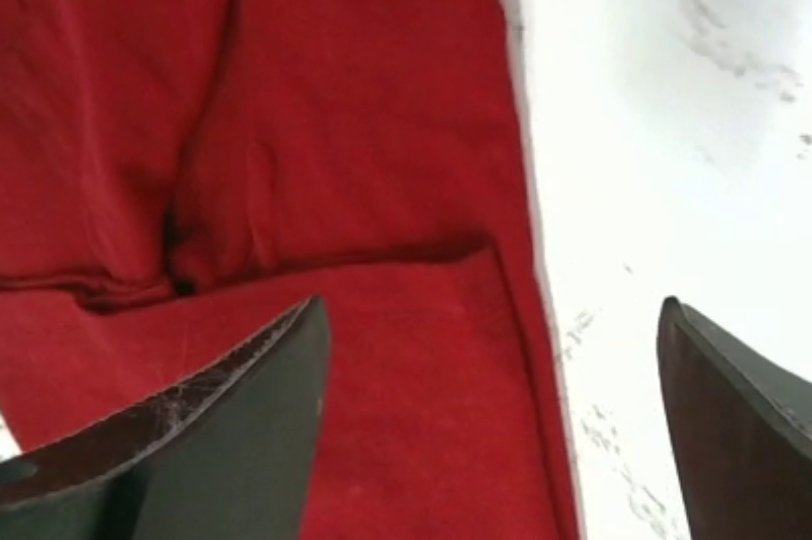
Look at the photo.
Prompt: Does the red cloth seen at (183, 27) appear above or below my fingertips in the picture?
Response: above

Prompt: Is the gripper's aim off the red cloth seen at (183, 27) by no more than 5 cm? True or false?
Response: false

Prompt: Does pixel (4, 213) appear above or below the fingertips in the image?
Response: above

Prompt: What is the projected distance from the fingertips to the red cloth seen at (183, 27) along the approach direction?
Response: 11.6 cm

